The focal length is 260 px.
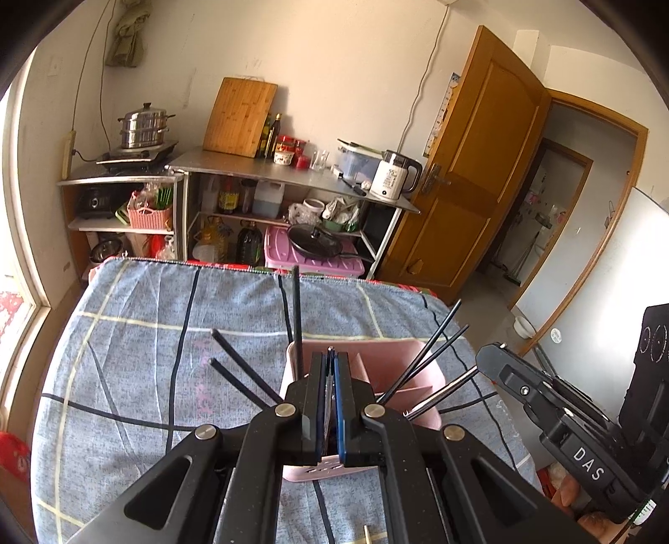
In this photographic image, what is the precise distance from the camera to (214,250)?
52.20 inches

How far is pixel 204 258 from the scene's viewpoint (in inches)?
50.76

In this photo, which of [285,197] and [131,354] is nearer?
[131,354]

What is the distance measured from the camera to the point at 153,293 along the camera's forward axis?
0.357 metres

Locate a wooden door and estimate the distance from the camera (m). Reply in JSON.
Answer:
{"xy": [472, 168], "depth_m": 1.191}

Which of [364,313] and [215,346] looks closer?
[215,346]

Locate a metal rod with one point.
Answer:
(443, 393)

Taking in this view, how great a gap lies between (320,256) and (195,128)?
3.370 feet

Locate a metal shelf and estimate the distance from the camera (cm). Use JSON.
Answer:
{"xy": [292, 172], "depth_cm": 113.8}

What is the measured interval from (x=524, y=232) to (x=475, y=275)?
1.138 metres

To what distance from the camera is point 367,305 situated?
50.4cm

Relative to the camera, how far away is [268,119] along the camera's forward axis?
112.2 cm

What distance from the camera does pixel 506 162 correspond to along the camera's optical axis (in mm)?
1189

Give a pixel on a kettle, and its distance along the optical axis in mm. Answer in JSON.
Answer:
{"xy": [393, 176], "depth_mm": 1072}

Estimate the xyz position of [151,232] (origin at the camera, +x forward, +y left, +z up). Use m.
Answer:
(0.953, 0.829, 0.277)

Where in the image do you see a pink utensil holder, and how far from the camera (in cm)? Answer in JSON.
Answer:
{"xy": [389, 368], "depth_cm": 26.3}

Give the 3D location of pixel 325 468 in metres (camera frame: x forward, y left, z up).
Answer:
(0.217, 0.006, -0.177)

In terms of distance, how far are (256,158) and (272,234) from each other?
440 millimetres

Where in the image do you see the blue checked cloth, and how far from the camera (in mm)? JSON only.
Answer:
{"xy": [146, 335], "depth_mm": 298}

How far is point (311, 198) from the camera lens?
1.528m

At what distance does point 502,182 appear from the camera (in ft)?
4.213

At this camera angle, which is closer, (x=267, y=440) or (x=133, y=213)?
(x=267, y=440)

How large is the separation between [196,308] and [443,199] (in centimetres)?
138.4
